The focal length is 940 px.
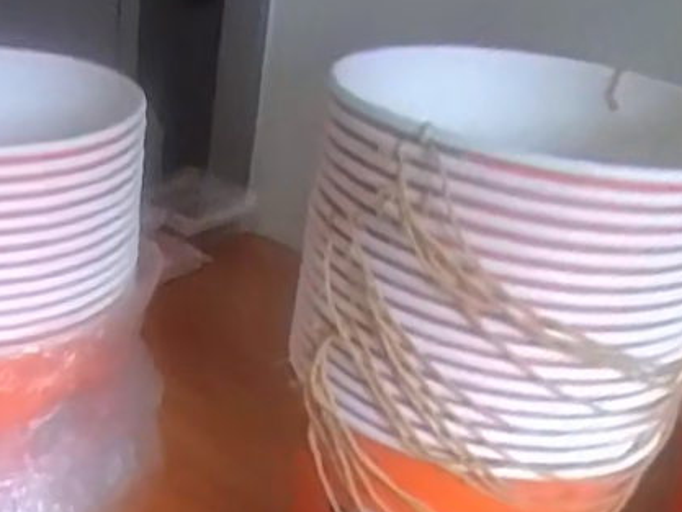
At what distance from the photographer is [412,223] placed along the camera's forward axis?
33.7cm

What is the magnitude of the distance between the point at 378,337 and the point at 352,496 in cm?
8.0

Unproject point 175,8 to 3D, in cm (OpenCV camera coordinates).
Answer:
(-18.4, -27.7, 103.4)

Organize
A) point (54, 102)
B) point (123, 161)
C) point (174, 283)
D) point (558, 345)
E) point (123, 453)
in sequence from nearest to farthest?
1. point (558, 345)
2. point (123, 161)
3. point (123, 453)
4. point (54, 102)
5. point (174, 283)

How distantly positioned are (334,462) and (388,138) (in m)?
0.146

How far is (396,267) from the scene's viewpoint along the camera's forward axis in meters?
0.352

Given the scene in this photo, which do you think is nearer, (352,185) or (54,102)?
(352,185)

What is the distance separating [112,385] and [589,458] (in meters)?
0.209

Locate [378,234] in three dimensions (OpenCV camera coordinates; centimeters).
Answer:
(1.3, -0.8, 35.3)

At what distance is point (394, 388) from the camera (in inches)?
14.54

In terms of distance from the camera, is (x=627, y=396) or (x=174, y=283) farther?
(x=174, y=283)

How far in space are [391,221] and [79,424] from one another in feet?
0.586

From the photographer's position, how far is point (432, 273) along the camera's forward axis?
344 millimetres

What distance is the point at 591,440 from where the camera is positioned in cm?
37.4

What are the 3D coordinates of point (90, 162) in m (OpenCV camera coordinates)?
(-0.104, -0.039, 0.382)

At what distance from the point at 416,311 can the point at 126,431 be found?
177mm

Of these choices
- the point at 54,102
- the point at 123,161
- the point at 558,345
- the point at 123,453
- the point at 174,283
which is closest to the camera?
the point at 558,345

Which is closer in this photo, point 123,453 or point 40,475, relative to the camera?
point 40,475

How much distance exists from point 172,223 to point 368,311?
1.458 ft

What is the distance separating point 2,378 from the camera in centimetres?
37.0

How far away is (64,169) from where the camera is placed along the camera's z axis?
0.372 meters

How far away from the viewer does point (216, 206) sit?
32.76 inches

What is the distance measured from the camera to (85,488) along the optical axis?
0.430 m
